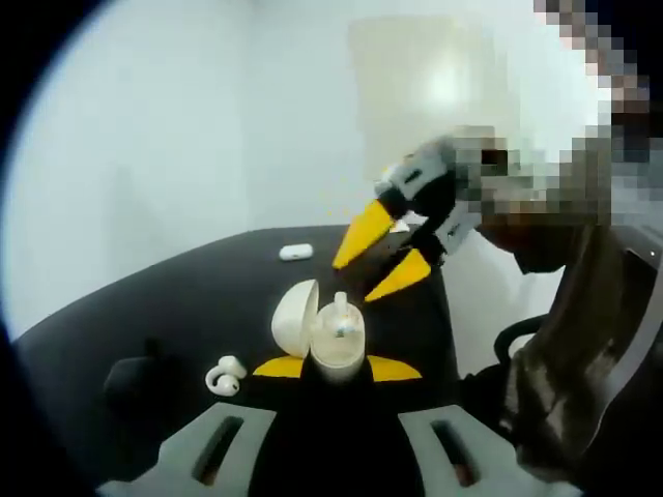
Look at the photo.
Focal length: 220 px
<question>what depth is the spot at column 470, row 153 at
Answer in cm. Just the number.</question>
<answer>13.1</answer>
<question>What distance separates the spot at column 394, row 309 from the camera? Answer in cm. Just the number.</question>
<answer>20.1</answer>
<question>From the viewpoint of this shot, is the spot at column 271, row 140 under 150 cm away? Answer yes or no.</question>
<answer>Yes.</answer>
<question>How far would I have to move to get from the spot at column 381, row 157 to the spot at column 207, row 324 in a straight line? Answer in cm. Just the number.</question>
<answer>70.0</answer>
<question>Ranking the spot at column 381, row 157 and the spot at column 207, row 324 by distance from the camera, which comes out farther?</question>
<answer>spot at column 381, row 157</answer>
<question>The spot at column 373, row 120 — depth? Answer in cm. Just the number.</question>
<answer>65.2</answer>
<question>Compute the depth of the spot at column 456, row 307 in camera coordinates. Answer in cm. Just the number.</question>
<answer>72.0</answer>
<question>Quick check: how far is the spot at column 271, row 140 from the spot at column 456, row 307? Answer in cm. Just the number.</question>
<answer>97.4</answer>
